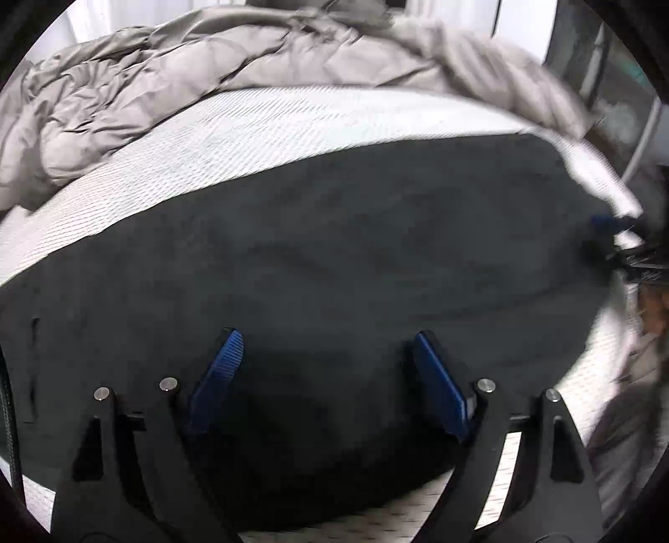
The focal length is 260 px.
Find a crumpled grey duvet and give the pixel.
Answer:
(126, 96)

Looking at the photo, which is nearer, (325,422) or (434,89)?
(325,422)

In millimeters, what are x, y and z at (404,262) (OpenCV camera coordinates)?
(54, -1, 170)

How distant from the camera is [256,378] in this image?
126 millimetres

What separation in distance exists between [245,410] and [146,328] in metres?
0.101

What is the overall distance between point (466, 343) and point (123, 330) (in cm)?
24.0

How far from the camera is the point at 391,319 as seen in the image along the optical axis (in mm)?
146

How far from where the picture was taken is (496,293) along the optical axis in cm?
14.8

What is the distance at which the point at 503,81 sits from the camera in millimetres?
423

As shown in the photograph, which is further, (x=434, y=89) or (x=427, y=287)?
(x=434, y=89)

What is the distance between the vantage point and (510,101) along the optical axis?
17.80 inches

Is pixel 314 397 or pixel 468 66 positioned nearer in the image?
pixel 314 397

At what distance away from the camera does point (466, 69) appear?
44.5 centimetres

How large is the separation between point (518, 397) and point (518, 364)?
0.021m

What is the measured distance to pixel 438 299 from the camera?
150 mm

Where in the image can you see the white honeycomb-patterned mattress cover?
[259,125]

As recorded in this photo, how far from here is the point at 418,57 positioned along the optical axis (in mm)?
467

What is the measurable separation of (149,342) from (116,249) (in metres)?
0.118

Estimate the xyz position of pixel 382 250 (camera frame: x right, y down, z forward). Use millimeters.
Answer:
(40, -9, 179)
